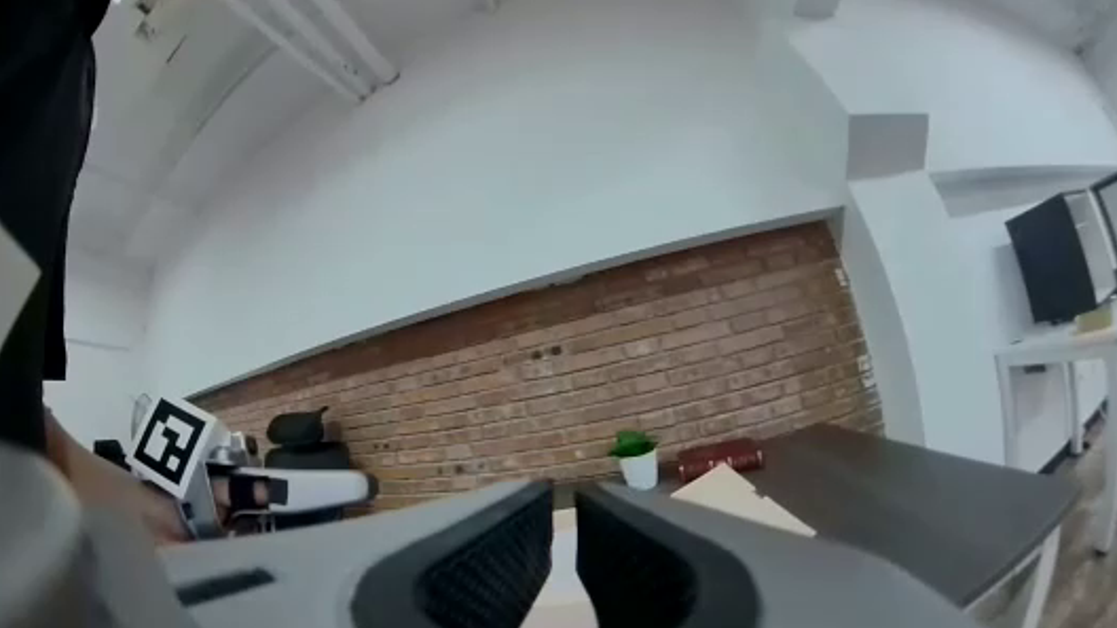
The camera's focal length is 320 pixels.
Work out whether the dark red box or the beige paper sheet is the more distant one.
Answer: dark red box
